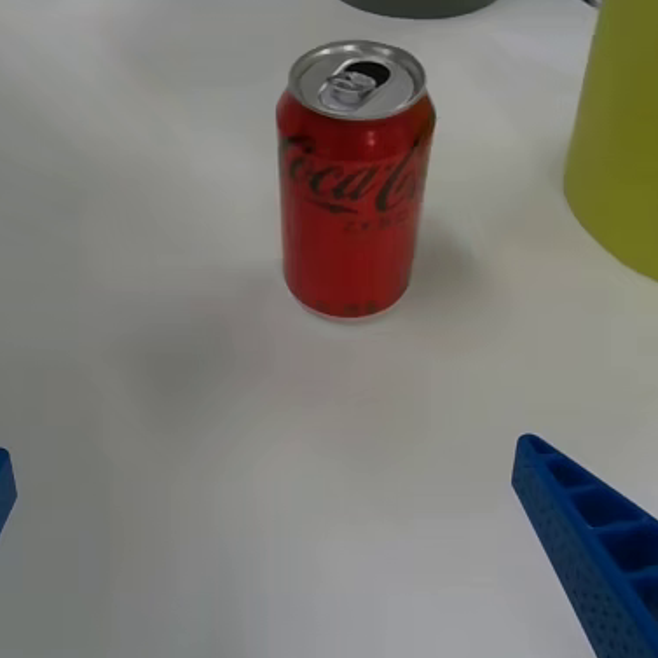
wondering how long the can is 13 cm
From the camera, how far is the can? 27 cm
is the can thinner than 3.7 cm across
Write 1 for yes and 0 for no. 0
